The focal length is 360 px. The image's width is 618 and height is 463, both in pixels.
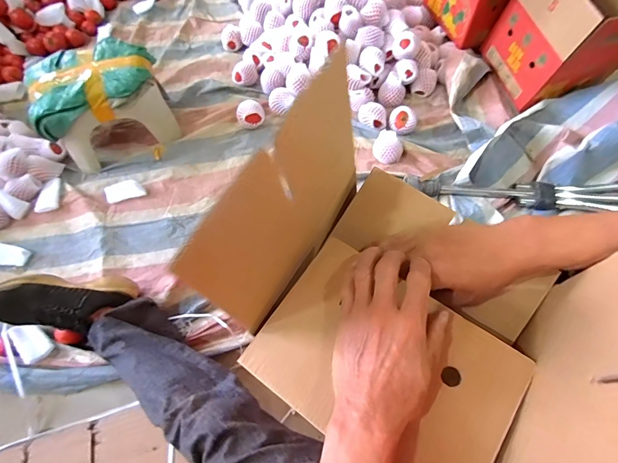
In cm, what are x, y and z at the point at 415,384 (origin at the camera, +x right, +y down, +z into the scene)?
(9.1, 13.0, 30.4)

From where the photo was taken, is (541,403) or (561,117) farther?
(561,117)

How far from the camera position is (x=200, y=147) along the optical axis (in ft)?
3.487

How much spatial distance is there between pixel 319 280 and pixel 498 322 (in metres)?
0.211

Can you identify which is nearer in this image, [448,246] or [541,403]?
[541,403]

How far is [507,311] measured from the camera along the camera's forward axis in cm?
41.0

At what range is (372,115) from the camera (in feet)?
3.386

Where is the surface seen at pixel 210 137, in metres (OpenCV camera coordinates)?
(-0.295, -0.282, 1.070)

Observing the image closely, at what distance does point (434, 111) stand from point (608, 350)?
3.235 feet

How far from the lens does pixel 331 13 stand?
3.574 feet

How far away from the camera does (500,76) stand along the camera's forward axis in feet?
3.666

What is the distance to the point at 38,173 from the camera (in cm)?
96.1

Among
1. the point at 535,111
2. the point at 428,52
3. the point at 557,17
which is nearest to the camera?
the point at 557,17

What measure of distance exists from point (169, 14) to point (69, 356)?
1.276 meters

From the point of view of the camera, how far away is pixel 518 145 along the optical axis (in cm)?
97.4

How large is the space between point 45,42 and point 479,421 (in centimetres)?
163.0

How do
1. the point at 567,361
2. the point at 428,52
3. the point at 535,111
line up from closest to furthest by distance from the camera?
1. the point at 567,361
2. the point at 535,111
3. the point at 428,52

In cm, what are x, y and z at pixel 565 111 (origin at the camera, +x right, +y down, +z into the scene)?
(72.4, -33.9, 101.1)

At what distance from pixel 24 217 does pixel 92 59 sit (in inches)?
17.55

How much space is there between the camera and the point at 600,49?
87.3 centimetres

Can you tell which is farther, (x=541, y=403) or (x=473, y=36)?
(x=473, y=36)

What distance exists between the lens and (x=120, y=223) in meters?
0.896

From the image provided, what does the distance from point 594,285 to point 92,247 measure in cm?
96.5
